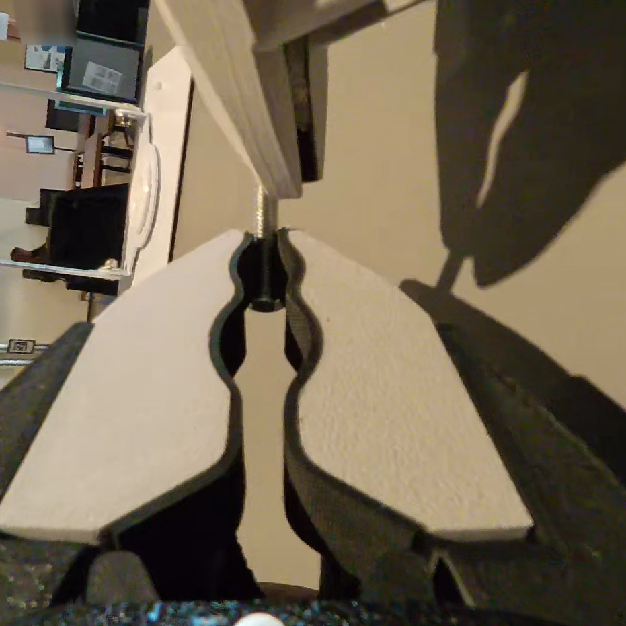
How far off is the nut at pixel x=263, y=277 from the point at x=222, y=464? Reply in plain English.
Best guess: 6.0 cm.

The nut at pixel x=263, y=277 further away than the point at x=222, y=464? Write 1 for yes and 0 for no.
1

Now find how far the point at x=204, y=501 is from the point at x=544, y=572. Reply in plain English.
About 4.0 cm.

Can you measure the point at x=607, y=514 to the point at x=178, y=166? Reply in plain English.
The distance is about 34.1 cm.

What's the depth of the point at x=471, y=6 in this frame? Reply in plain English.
The camera is 14.3 cm from the point at x=471, y=6.

